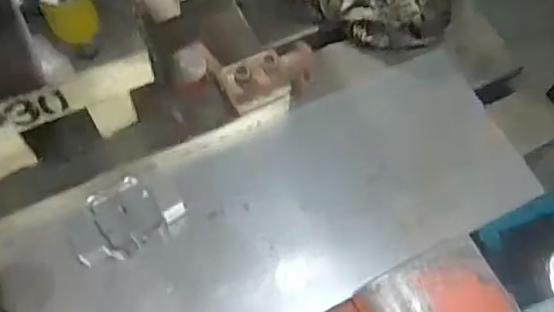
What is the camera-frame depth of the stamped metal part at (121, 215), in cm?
53.1
